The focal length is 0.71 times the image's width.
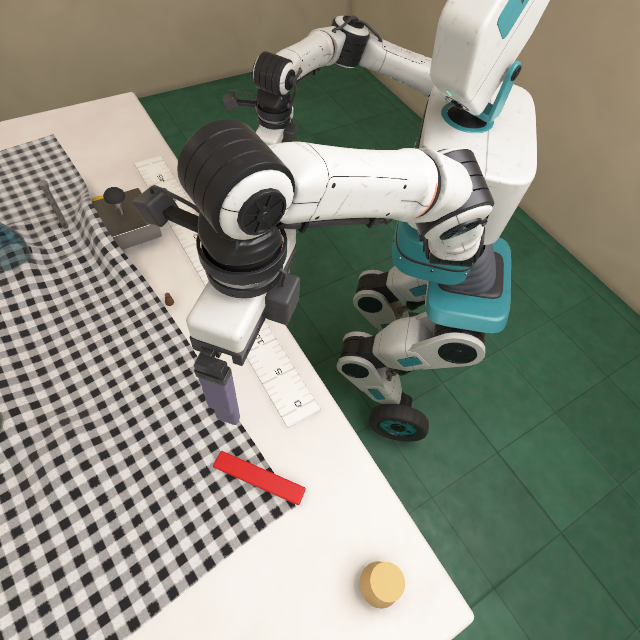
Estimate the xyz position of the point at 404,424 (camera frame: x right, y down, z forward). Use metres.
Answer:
(0.292, 0.361, 1.598)

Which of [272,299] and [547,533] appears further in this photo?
[547,533]

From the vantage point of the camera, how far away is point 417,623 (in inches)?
30.36

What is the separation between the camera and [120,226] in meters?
1.118

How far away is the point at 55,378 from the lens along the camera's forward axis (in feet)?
3.114

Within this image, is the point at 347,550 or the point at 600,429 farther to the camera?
the point at 600,429

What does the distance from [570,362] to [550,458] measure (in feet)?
1.509

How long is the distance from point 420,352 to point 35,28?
7.851 feet

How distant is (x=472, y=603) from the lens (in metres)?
1.443

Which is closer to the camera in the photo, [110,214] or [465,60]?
[465,60]

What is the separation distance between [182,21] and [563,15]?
189.3 cm

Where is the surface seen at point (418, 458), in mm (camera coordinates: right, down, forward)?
(358, 503, 1679)

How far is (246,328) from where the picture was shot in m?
0.361

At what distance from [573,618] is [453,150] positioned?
5.252 feet

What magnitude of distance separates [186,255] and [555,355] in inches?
63.02

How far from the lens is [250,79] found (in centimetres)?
291.1

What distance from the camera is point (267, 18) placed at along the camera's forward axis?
2.753 m

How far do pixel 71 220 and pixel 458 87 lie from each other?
3.167 feet

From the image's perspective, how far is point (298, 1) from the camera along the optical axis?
2775mm

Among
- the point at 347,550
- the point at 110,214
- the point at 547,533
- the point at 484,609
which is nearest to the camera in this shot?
the point at 347,550

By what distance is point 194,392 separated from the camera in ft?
3.145

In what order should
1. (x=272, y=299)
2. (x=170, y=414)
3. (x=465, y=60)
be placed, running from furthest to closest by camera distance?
(x=170, y=414) > (x=465, y=60) > (x=272, y=299)

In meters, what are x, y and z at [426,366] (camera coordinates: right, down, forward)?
(0.298, 0.130, 1.294)
